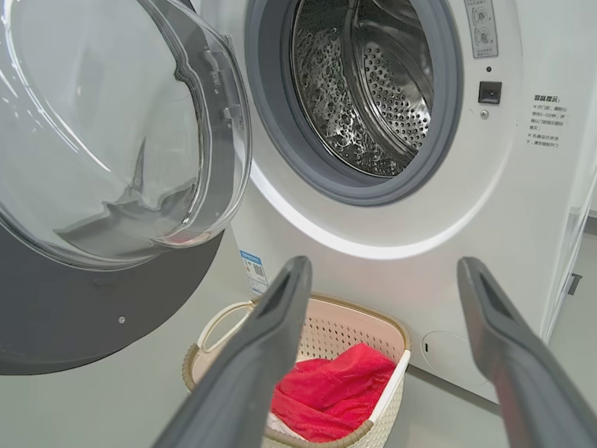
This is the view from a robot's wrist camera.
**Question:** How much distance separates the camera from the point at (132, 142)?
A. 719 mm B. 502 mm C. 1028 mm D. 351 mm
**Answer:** D

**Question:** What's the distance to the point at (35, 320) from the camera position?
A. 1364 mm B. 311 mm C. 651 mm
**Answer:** B

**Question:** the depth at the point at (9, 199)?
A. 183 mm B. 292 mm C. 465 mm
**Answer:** B

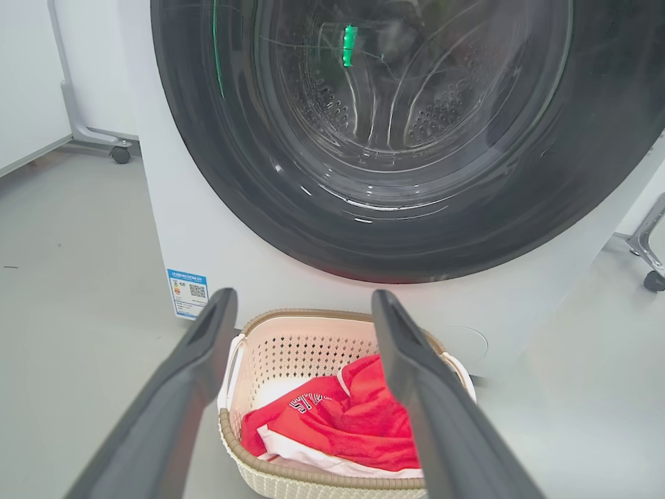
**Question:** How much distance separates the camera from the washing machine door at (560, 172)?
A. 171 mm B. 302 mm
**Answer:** B

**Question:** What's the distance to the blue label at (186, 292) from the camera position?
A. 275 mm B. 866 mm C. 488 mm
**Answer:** C

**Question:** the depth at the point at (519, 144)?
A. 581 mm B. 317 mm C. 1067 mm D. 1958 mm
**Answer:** B

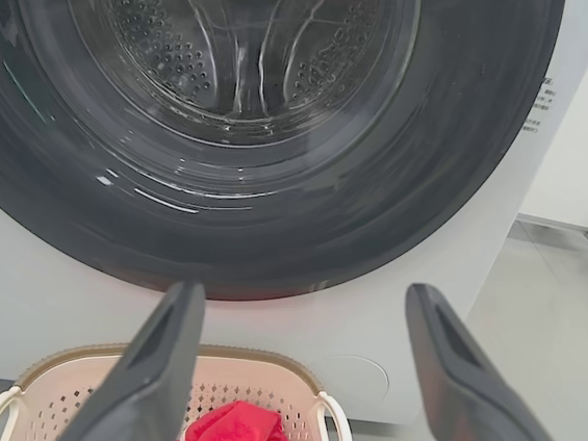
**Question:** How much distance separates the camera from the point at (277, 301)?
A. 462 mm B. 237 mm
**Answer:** A

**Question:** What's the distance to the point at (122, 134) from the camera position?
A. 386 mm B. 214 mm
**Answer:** A

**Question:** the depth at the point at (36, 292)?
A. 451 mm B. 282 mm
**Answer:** A

